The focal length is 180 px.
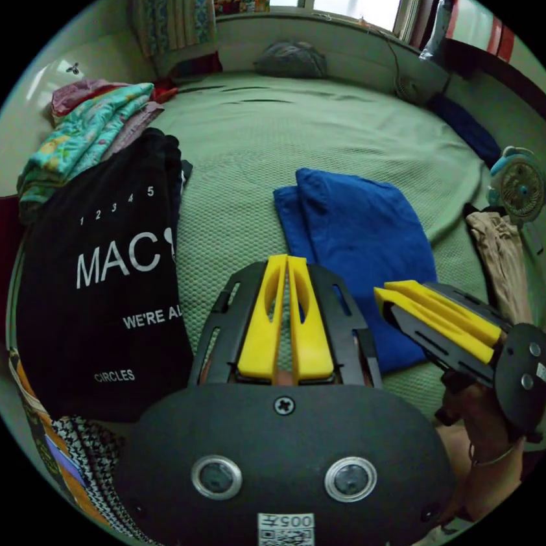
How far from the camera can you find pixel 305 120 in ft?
1.614

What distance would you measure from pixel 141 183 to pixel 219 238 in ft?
0.525

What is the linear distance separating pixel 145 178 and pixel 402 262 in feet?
1.482

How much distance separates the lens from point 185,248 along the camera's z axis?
310mm

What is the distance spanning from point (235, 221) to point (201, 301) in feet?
0.510

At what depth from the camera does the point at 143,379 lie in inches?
7.44

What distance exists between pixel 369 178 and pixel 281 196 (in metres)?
0.254

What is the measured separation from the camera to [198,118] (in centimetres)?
52.2

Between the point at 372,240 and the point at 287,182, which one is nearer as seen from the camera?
the point at 372,240

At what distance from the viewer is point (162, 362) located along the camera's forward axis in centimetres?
20.2

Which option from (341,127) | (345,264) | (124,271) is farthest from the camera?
(341,127)

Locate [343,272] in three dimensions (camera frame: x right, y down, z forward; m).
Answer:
(0.112, 0.000, 0.277)

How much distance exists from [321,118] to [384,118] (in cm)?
40.6

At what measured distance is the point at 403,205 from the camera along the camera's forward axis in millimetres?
320

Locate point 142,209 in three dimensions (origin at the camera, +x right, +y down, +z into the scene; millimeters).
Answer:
(-180, -84, 205)

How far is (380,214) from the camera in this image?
12.01 inches

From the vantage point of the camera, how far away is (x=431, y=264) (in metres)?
0.283

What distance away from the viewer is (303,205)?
0.304 meters

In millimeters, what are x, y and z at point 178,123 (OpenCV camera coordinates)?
(-391, -585, 521)

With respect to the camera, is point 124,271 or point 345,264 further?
point 345,264

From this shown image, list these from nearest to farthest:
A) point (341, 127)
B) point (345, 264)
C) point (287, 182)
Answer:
point (345, 264) < point (287, 182) < point (341, 127)

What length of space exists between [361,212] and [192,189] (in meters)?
0.358
